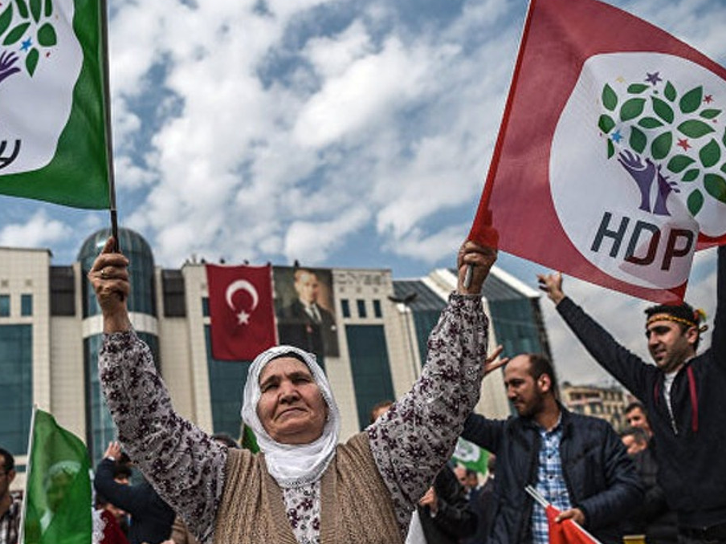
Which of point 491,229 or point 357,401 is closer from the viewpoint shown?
point 491,229

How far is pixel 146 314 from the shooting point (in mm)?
43901

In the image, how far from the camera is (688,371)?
3785mm

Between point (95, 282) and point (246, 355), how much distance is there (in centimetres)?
1015

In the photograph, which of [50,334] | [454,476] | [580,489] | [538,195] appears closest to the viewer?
[538,195]

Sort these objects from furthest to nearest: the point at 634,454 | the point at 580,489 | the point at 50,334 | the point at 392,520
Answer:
the point at 50,334
the point at 634,454
the point at 580,489
the point at 392,520

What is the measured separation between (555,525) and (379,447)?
1.76 meters

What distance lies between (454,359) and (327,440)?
1.67 feet

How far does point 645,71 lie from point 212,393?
139 ft

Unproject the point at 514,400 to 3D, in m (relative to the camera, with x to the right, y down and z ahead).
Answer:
(0.87, 0.75, 4.50)

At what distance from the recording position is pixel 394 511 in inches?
93.9

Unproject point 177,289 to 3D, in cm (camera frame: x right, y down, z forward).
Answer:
(-1141, 107, 4661)

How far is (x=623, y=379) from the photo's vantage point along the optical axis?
4.12 meters

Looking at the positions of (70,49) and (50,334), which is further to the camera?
(50,334)

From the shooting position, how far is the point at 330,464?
95.3 inches

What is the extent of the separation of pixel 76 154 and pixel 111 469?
3.17 metres

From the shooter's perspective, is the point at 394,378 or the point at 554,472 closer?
the point at 554,472

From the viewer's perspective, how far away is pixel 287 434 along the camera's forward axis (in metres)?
2.45

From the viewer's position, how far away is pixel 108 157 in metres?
2.61

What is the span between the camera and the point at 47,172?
2.70 metres

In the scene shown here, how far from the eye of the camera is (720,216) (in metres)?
3.48

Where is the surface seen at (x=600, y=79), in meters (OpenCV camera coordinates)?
(1.05, -0.86, 3.49)

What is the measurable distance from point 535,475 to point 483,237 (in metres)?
2.17
